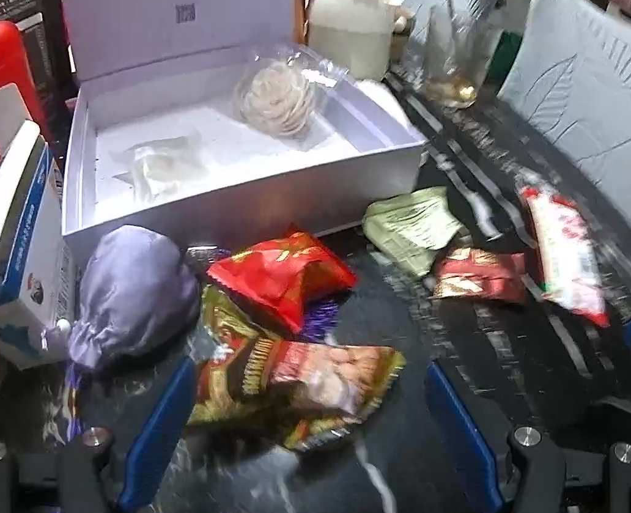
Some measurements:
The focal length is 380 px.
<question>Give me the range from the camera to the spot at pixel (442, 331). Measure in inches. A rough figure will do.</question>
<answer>8 in</answer>
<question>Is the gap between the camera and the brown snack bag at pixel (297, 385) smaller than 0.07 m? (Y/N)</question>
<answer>N</answer>
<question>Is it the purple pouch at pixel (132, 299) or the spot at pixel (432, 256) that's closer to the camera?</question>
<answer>the purple pouch at pixel (132, 299)</answer>
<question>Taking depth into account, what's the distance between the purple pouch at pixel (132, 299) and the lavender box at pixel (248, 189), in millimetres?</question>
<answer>79 mm</answer>
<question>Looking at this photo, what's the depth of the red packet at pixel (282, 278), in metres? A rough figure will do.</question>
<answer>0.18 m</answer>
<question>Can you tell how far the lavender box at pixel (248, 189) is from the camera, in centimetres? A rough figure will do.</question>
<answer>19 cm</answer>
